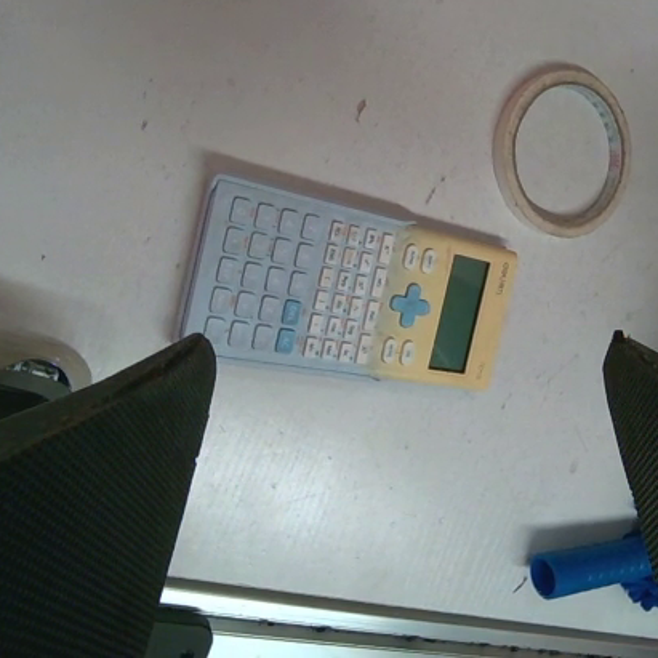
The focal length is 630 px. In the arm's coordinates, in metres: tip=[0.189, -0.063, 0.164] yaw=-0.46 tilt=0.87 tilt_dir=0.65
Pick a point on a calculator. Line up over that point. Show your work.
Calculator: at (306, 282)
Going straight down, the gripper lands at: (256, 279)
Error right in the image ≈ 0.021 m
Error up in the image ≈ -0.003 m
Image right, in the arm's axes = (cos(yaw), sin(yaw)) = (cos(-0.46), sin(-0.46)) = (0.896, -0.444)
Image up, in the arm's axes = (-sin(yaw), cos(yaw)) = (0.444, 0.896)
Move = error right × image right + error up × image up = 0.021 × (0.896, -0.444) + (-0.003) × (0.444, 0.896) = (0.017, -0.012) m
New position = tip + move = (0.189, -0.063) + (0.017, -0.012) = (0.206, -0.075) m
Distance to move = √(0.017² + (-0.012)²) = 0.021 m
Lined up already (within 0.02 m)? 0.021 ≥ 0.02, so no
